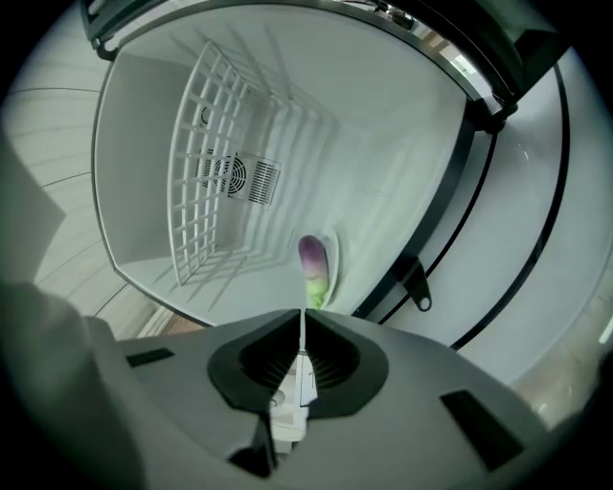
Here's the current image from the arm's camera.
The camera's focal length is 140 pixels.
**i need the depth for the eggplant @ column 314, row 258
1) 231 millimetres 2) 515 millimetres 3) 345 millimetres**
1

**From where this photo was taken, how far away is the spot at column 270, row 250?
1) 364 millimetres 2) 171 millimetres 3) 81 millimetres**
1

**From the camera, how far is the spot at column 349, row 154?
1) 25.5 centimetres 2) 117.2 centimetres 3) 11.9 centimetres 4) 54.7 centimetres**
1

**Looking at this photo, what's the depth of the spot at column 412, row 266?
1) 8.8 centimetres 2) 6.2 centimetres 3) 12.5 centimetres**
3

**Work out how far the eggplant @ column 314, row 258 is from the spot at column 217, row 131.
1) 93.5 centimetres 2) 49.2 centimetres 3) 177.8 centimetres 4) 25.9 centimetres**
4

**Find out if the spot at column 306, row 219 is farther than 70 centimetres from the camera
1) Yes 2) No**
2

